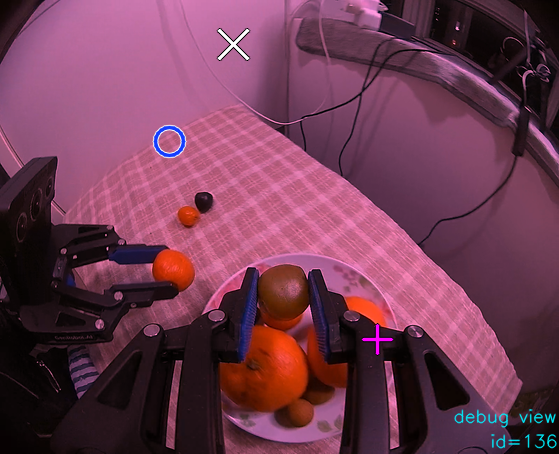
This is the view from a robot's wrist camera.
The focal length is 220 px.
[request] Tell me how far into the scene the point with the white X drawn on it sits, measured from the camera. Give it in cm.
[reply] 31.8 centimetres
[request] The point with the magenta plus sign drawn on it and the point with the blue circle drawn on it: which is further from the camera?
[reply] The point with the blue circle drawn on it
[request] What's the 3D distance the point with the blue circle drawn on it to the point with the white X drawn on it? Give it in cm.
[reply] 23.9 centimetres
